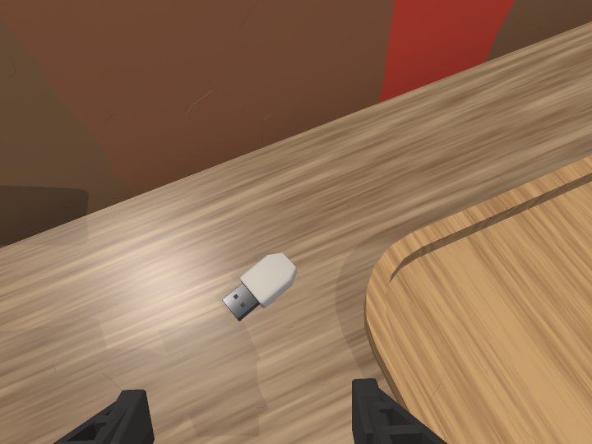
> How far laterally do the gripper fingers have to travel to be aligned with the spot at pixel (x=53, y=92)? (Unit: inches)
3.2 inches left
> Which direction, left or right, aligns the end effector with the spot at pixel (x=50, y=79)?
left
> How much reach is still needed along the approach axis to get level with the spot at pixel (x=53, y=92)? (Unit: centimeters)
~7.7 centimeters
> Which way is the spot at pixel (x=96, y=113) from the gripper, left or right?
left
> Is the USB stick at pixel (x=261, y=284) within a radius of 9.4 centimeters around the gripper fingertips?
yes
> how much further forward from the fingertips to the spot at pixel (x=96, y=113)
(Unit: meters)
~0.089 meters
